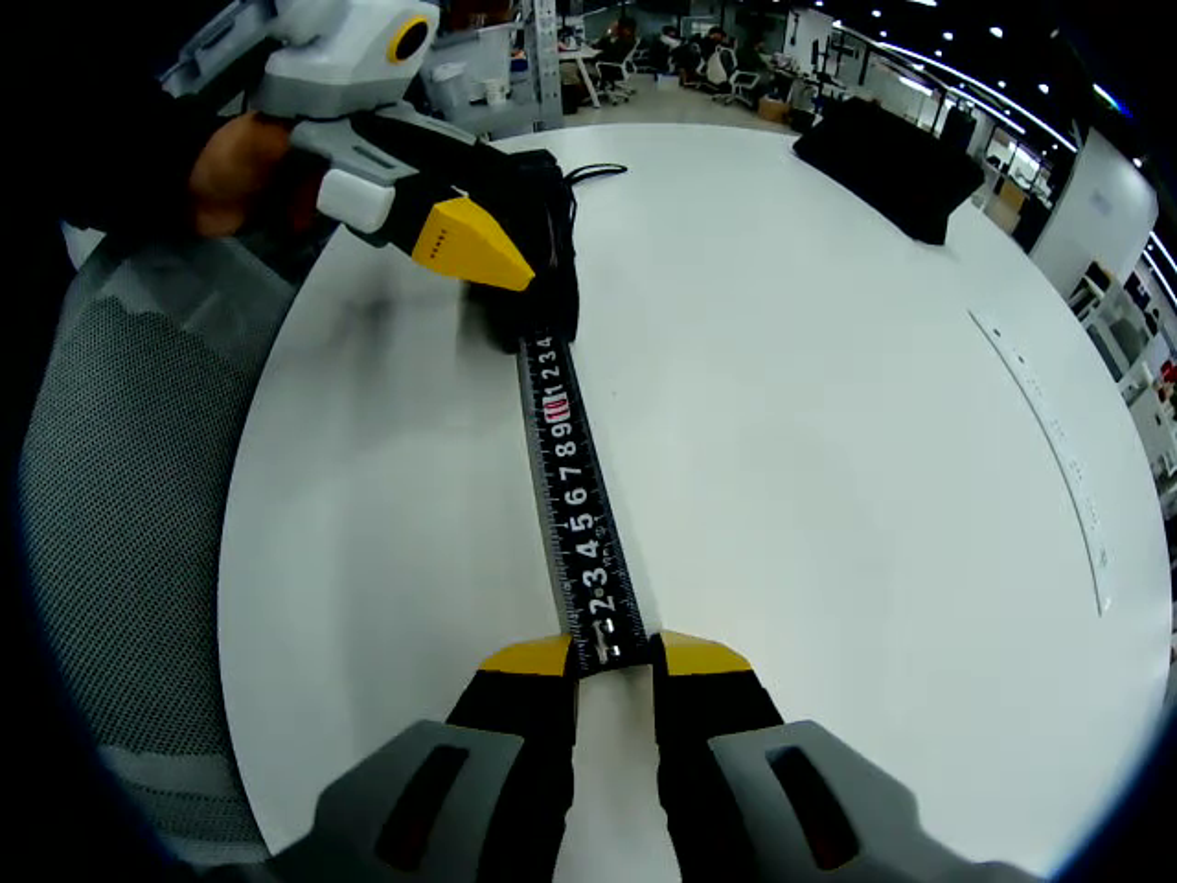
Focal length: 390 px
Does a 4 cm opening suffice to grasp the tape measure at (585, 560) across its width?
yes

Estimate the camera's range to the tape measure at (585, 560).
Close to 4.9 in.

